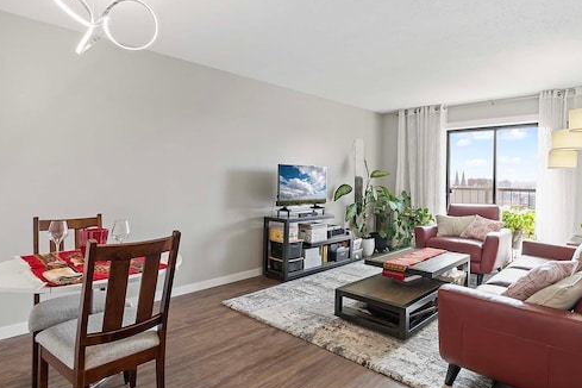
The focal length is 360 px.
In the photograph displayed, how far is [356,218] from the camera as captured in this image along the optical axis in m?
5.78

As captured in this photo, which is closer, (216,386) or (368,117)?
(216,386)

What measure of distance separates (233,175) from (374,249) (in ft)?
9.51

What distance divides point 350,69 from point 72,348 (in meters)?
3.48

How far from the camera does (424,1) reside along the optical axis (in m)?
2.37

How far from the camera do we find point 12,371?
96.7 inches

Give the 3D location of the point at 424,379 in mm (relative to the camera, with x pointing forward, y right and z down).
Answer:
(2276, 823, 1131)

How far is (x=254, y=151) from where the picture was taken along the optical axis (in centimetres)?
450

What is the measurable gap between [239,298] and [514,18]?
3.42m

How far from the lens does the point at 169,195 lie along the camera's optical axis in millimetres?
3782

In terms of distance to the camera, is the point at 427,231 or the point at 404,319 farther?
the point at 427,231

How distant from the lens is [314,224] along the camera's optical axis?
15.5 feet

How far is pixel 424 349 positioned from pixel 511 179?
4.01 m

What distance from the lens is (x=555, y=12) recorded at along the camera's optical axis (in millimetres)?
2449

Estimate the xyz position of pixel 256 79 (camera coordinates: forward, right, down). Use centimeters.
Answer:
(443, -42, -142)

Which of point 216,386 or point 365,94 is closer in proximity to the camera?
point 216,386

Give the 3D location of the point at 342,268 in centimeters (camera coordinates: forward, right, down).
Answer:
(498, 70, 100)

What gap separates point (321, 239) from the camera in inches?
188

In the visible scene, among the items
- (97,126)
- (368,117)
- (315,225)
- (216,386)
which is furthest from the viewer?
(368,117)

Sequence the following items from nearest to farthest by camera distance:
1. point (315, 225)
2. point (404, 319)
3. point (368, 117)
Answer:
point (404, 319) < point (315, 225) < point (368, 117)

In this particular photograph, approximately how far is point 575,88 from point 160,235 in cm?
530

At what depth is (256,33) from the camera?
3032 mm

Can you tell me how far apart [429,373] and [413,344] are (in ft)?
1.28
